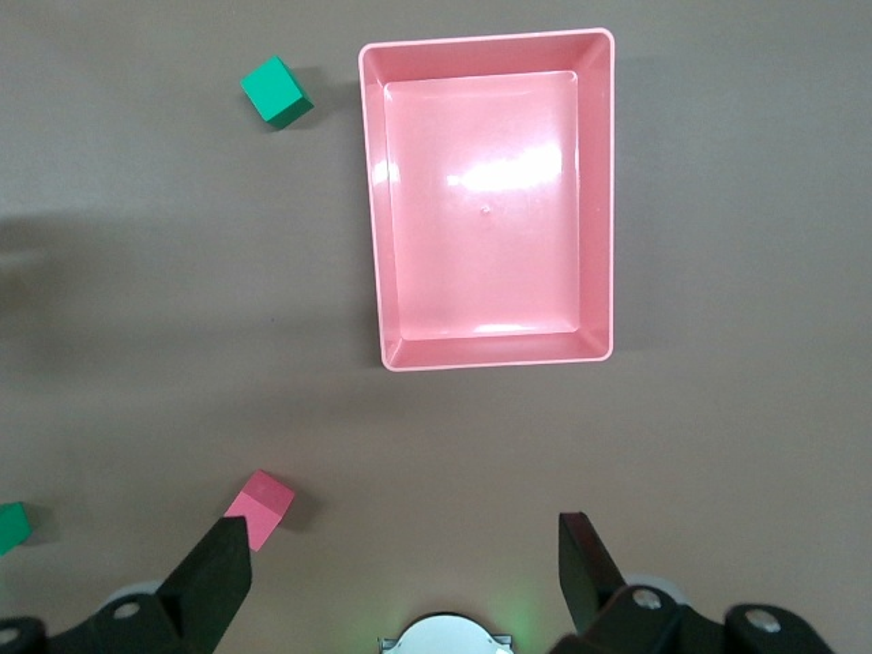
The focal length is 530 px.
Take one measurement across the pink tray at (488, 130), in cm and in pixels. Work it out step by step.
True span ~ 32.5 cm
Edges: (486, 37), (502, 364)
Span in pixels = sqrt((502 - 486)**2 + (364 - 37)**2) = 327 px
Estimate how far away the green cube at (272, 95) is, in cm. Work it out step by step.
True span ~ 5.0 cm
Edges: (256, 107), (295, 80)
Span in pixels = sqrt((295 - 256)**2 + (107 - 80)**2) = 47 px
Depth = focal length * true span / span in pixels = 530 * 5.0 / 47 = 56.4 cm
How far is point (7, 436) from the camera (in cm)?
68.4
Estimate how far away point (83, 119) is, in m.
0.60
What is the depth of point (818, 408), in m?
0.65
